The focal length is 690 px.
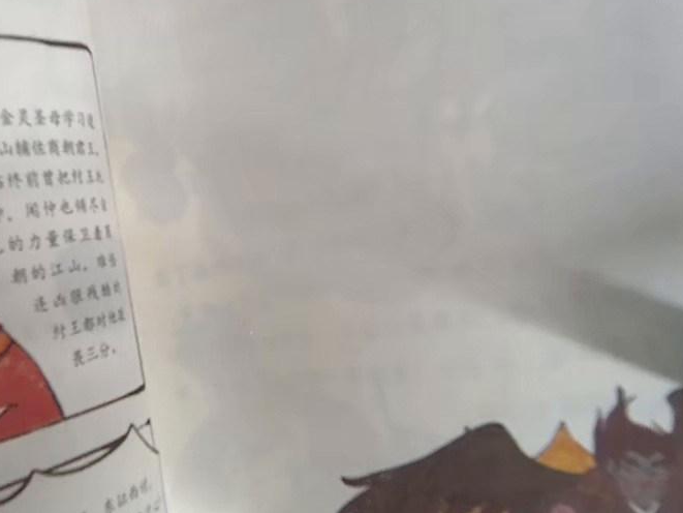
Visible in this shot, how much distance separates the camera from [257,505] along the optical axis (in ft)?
0.577

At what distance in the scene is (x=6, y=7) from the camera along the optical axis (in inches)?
5.09

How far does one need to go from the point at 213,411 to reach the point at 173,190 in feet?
0.171

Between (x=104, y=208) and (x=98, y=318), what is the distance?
0.023m

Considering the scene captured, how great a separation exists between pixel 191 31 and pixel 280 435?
3.72 inches

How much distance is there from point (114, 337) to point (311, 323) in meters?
0.047

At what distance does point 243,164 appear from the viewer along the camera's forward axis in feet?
0.531

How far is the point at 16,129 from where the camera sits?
0.130m

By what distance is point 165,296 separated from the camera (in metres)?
0.164

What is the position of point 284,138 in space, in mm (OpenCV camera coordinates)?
(-14, -26, 161)

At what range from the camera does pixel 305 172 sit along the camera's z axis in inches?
6.37

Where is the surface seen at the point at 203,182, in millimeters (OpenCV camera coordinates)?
(-34, -16, 161)

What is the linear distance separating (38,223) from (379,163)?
0.247ft

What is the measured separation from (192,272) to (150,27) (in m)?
0.055

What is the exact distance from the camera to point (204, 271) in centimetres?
16.5

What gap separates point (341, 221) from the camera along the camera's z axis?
0.164 metres

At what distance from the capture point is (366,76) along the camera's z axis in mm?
158

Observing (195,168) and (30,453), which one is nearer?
(30,453)

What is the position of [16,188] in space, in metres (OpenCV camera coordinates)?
(-0.066, -0.013, 0.131)
